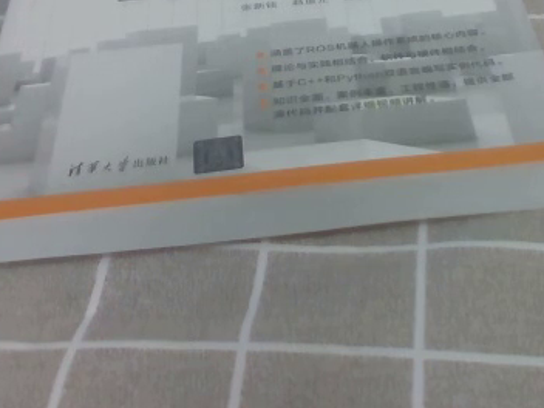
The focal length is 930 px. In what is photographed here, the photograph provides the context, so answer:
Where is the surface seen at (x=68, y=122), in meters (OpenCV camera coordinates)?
(-0.065, -0.026, 0.304)

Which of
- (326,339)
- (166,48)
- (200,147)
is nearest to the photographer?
(326,339)

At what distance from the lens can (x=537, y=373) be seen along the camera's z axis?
24.3 cm

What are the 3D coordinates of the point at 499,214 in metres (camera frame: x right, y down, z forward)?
(0.069, 0.003, 0.281)

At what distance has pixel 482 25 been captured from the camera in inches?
12.38

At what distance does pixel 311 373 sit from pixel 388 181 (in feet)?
0.198

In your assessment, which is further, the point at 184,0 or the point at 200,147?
the point at 184,0

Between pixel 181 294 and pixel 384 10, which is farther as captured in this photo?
pixel 384 10

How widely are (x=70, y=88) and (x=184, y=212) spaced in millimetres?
69

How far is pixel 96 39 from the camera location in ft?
1.091

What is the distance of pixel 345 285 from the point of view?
0.887ft

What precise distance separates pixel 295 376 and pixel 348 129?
79 millimetres

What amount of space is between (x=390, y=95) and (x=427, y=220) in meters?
0.043

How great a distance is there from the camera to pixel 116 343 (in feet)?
0.876

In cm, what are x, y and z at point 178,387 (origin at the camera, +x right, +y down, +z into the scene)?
(-2.5, 4.9, 25.5)

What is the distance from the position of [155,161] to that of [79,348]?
5.9 centimetres

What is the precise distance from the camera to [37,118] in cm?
30.6

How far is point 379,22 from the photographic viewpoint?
0.322m

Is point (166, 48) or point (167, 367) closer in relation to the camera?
point (167, 367)

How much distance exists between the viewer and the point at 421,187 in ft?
0.899

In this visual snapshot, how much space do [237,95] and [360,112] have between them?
4.2cm

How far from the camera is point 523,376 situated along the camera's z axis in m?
0.243

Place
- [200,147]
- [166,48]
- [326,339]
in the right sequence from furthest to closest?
1. [166,48]
2. [200,147]
3. [326,339]
